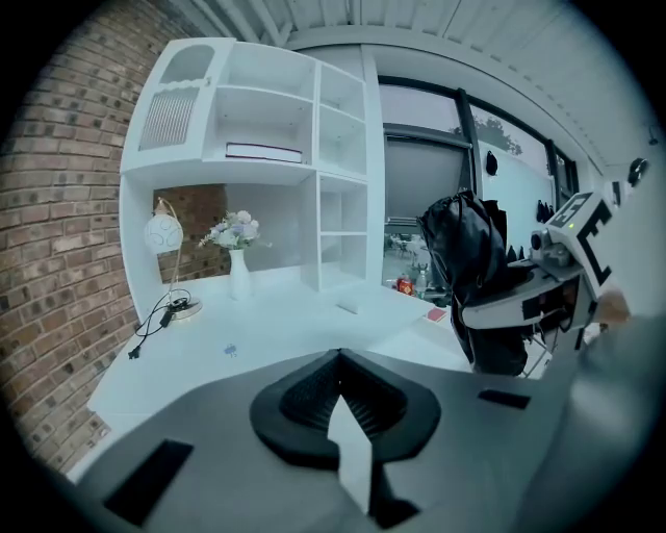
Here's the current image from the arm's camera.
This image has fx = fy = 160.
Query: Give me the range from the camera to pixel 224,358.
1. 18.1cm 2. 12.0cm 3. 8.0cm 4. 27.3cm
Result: 4. 27.3cm
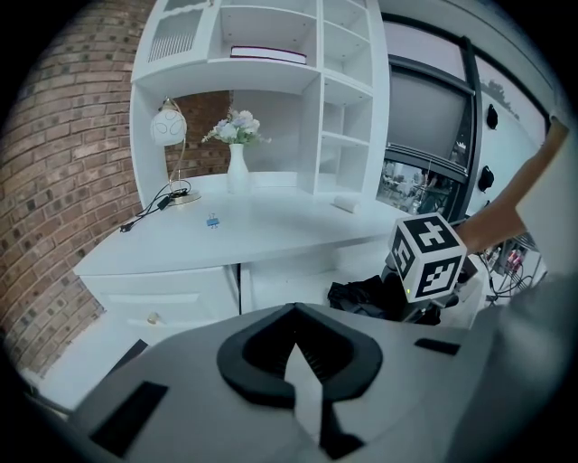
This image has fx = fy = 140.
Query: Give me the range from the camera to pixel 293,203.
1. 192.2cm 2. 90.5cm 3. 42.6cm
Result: 3. 42.6cm
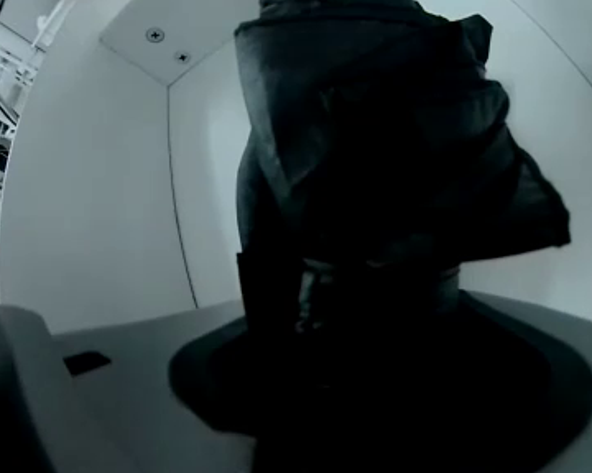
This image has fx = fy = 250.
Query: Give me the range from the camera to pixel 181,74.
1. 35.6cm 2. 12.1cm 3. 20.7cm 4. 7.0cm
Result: 3. 20.7cm
